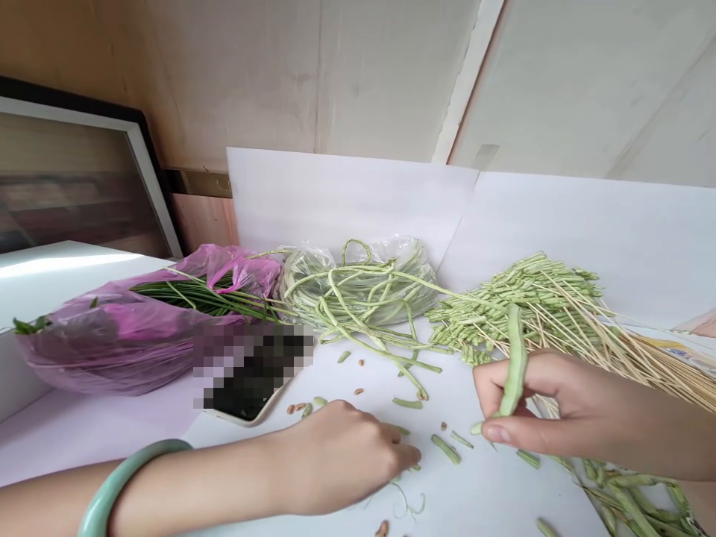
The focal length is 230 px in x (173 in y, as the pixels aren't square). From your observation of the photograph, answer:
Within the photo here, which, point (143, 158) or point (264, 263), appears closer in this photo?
point (264, 263)

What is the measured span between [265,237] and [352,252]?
22.8cm

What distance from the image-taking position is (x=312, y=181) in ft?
1.577

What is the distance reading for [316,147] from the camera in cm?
46.2

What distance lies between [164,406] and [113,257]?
295 millimetres

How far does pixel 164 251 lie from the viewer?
23.39 inches

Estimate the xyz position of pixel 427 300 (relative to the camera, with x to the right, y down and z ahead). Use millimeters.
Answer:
(137, 84, 469)

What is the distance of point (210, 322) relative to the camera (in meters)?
0.280

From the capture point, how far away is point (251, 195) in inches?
20.28

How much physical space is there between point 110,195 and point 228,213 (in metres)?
0.229

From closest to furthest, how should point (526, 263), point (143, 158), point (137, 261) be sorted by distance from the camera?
point (137, 261), point (526, 263), point (143, 158)

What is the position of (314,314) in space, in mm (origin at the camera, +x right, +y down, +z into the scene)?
(-74, 104, 390)

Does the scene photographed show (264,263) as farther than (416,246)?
No

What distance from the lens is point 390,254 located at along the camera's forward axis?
1.689 feet

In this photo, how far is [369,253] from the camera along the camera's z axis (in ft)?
1.802

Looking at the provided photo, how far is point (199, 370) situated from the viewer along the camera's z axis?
0.949 feet

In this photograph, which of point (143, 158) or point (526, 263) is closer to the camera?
point (526, 263)

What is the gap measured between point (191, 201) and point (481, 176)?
669 mm

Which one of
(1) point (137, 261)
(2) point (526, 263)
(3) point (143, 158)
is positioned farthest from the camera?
(3) point (143, 158)

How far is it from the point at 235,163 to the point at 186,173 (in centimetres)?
20.5

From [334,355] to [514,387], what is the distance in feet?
0.876

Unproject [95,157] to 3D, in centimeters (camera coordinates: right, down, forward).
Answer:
(-50.9, -28.6, 40.9)

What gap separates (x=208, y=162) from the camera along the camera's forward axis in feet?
1.675
